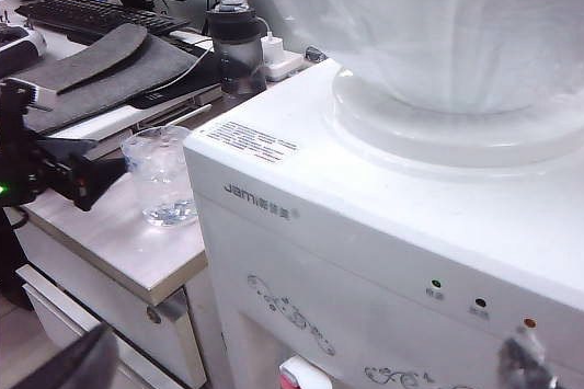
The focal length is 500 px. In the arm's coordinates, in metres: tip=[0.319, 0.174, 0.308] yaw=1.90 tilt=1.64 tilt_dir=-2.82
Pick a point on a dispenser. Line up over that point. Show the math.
Dispenser: at (454, 247)
Where the gripper would land: below the picture
Offset right in the picture ≈ 0.054 m
Offset up in the picture ≈ 0.135 m
Picture right, in the arm's axes = (cos(yaw), sin(yaw)) = (cos(1.90), sin(1.90)) = (-0.323, 0.946)
Picture up, in the arm's axes = (-sin(yaw), cos(yaw)) = (-0.946, -0.323)
Move = offset right * picture right + offset up * picture up = 0.054 * (-0.323, 0.946) + 0.135 * (-0.946, -0.323) = (-0.145, 0.007) m
New position = tip + move = (0.319, 0.174) + (-0.145, 0.007) = (0.174, 0.181) m
Distance to move = sqrt((-0.145)^2 + 0.007^2) = 0.145 m
Lined up to begin with (within 0.02 m)? 0.145 >= 0.02, so no
